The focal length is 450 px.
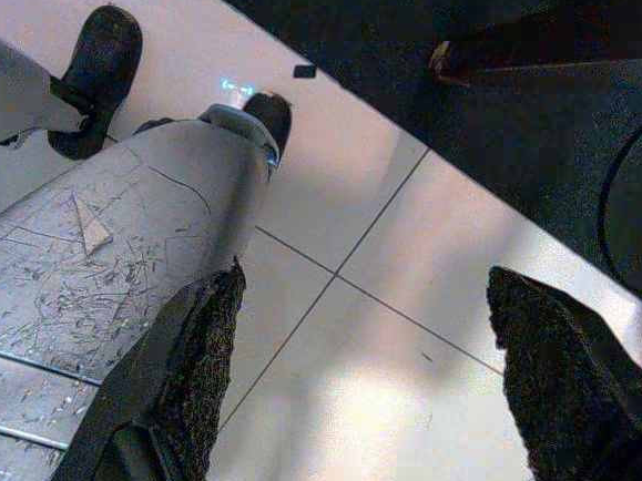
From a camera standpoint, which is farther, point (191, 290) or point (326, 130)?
point (326, 130)

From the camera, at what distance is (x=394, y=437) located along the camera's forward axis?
787 millimetres

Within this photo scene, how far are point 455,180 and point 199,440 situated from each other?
62.2 centimetres

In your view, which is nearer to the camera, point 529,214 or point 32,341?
point 32,341

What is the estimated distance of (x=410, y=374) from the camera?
75.2 centimetres

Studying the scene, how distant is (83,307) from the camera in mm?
103

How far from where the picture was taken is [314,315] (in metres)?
0.713

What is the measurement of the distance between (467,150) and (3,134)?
1.792 ft

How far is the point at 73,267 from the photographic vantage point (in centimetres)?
10.8

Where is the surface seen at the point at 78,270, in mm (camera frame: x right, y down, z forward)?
(-58, 7, 108)

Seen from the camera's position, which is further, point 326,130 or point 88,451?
point 326,130

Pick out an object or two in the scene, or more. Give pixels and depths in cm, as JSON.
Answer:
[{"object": "tiled floor", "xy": [359, 259], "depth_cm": 68.6}]

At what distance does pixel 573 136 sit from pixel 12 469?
28.64 inches

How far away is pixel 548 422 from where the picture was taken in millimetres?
84

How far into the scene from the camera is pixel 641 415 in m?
0.066

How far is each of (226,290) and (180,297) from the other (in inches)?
0.45

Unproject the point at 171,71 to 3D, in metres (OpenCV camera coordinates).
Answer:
(-0.193, -0.219, 0.577)

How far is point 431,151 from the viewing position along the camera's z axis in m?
0.639
